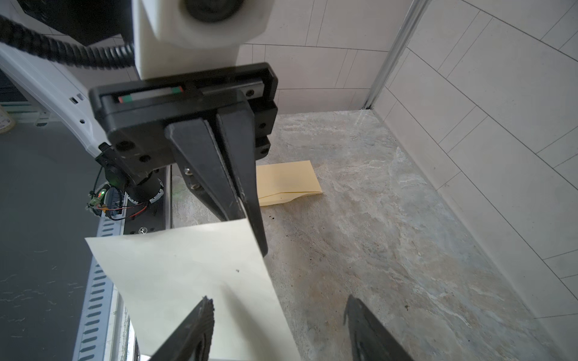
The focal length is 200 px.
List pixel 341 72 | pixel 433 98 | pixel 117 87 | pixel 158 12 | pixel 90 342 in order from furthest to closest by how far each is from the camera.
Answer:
pixel 341 72, pixel 433 98, pixel 90 342, pixel 117 87, pixel 158 12

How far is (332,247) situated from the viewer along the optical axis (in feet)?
1.49

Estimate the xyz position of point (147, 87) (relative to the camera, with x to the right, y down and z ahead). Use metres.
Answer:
(-0.072, -0.044, 0.104)

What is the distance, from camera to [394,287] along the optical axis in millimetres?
429

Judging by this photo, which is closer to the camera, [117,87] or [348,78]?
[117,87]

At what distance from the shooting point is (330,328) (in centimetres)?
36.0

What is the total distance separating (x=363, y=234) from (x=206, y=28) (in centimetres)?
49.3

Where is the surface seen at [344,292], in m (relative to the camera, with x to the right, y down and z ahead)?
(0.111, 0.212, 0.401)

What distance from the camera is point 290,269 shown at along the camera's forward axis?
407mm

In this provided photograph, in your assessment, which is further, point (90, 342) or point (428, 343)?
point (428, 343)

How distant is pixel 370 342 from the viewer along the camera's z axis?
0.217ft

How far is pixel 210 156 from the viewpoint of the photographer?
10.4 cm

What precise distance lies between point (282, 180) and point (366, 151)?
305 millimetres

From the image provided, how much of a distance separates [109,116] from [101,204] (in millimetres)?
422

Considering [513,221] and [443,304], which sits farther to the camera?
[513,221]

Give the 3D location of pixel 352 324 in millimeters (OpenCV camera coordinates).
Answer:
(26, 56, 81)

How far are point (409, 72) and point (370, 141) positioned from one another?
0.776 ft

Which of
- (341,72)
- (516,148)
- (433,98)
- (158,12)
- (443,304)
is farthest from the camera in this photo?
(341,72)

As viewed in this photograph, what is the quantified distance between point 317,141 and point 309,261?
361 mm

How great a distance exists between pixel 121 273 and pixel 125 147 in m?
0.08

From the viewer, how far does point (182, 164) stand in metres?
0.12

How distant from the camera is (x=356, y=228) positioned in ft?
1.62

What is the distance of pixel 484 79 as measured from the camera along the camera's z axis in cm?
53.2
